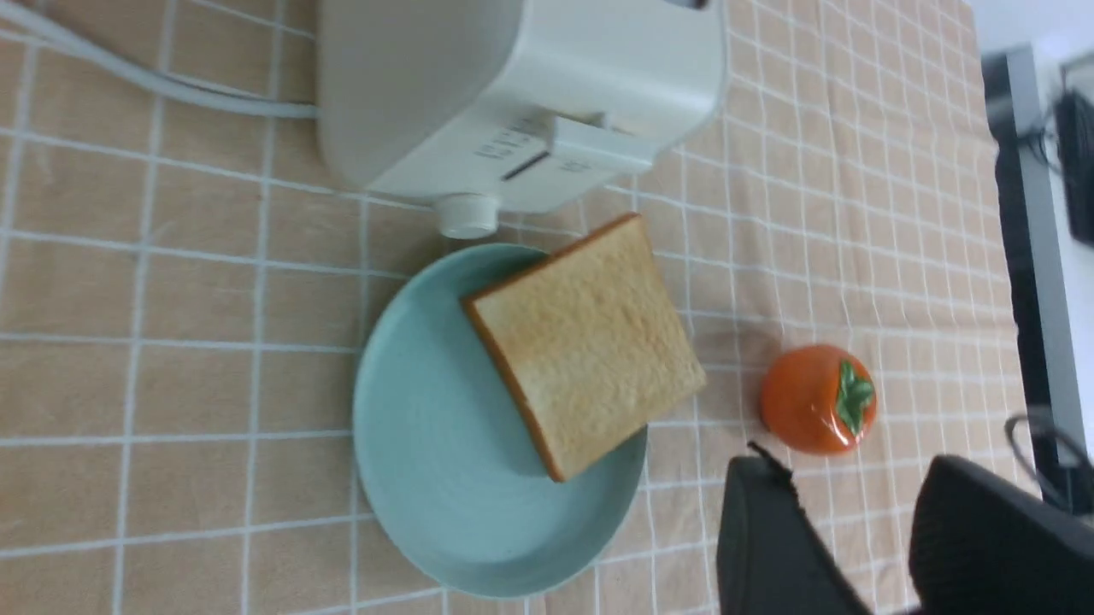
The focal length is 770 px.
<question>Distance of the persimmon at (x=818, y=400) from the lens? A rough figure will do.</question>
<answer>Around 0.52m.</answer>
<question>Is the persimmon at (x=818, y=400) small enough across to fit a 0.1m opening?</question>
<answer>Yep.</answer>
